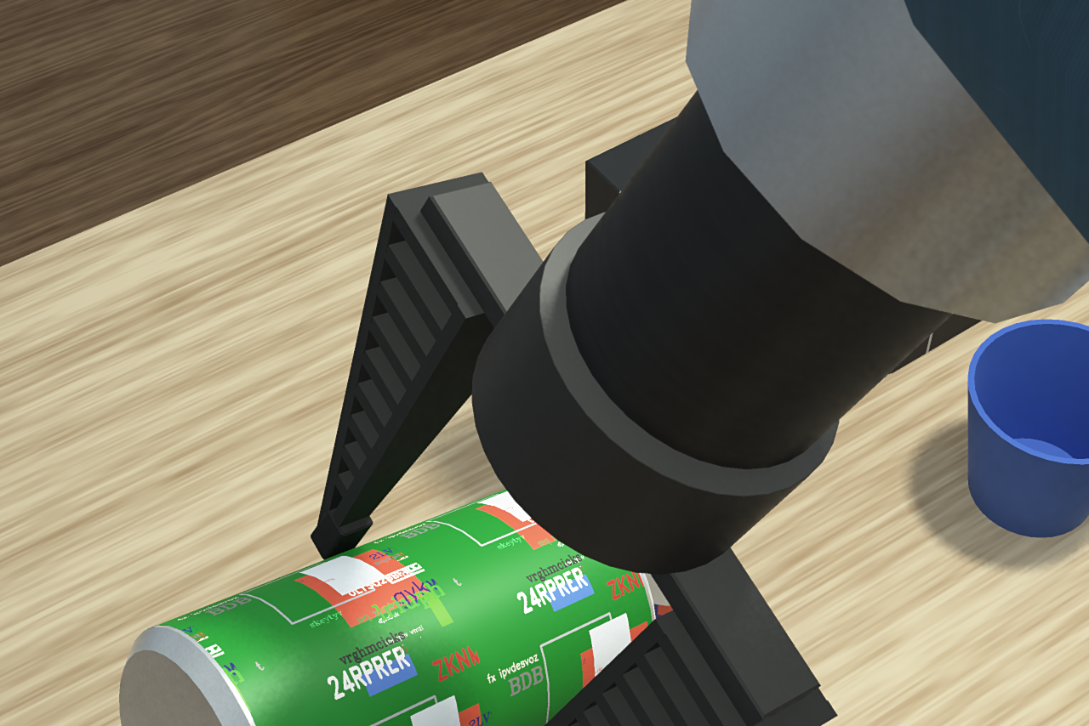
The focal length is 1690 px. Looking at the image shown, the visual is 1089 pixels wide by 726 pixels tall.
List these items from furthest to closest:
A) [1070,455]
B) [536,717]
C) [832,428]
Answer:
[1070,455] → [536,717] → [832,428]

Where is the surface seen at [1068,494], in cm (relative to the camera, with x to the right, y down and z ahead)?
(24.1, 6.0, 77.5)

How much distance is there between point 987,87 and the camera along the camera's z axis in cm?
19.7

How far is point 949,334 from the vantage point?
894mm

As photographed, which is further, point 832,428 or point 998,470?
point 998,470

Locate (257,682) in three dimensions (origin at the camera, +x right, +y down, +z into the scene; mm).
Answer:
(-62, 69, 363)

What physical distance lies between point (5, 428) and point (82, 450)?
0.148 ft

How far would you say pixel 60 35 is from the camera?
2.55 m

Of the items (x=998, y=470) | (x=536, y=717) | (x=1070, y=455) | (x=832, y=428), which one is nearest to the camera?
(x=832, y=428)

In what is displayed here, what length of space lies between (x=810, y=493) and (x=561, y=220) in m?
0.23

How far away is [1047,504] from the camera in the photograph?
2.577 ft

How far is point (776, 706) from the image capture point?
0.31 meters

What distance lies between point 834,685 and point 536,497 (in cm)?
49.3

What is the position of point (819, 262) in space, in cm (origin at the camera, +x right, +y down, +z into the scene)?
(4.1, -1.5, 25.1)

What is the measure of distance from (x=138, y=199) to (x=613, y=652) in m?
2.00

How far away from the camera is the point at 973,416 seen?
780 millimetres

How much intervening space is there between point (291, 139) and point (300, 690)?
2.08 meters

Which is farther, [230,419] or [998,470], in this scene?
[230,419]

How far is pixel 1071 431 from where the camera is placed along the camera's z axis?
836 mm

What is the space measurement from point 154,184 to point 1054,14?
7.383ft

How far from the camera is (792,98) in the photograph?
0.23m

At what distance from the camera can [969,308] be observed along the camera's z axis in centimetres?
24.2
